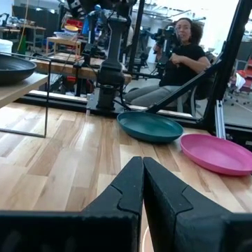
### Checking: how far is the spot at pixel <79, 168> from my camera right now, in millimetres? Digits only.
446

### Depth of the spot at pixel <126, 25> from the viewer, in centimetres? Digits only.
68.2

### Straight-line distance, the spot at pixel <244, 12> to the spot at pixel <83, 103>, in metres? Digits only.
0.585

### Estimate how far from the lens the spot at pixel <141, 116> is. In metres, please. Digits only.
0.733

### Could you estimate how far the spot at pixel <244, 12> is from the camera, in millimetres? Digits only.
689

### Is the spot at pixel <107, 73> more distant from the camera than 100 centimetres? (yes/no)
no

